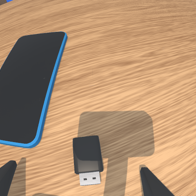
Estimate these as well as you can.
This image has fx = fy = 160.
Q: Which one is deeper in the image, the spot at (43, 22) or the plug near (88, 159)? Use a full sentence.
A: Between the plug near (88, 159) and the spot at (43, 22), the object deeper in the scene is the spot at (43, 22).
Q: Camera distance of the spot at (140, 101)? Use a full sentence.
A: Along the camera's viewing axis, the spot at (140, 101) is 14.1 centimetres out.
Q: In this picture, how far from the camera is the phone near (22, 92)? Use a full sentence.
A: The phone near (22, 92) has a depth from the camera of 14.2 centimetres.
Q: How much distance separates the camera from the spot at (93, 27)? Use a full sentence.
A: The spot at (93, 27) lies at roughly 21.6 centimetres from the camera.
Q: Compare the depth of the spot at (18, 100) and the spot at (48, 189); which is closer to the camera? Use a full sentence.
A: From the camera's viewpoint, the closer of the spot at (18, 100) and the spot at (48, 189) is the spot at (48, 189).
Q: Which one's nearer, the spot at (39, 105) or the spot at (139, 165)? Use a full sentence.
A: Of the spot at (39, 105) and the spot at (139, 165), the shallower in depth is the spot at (139, 165).
Q: how far apart the phone near (22, 92) and the plug near (88, 159)
Use a full sentence.
A: The direct distance between the phone near (22, 92) and the plug near (88, 159) works out to 9.2 centimetres.
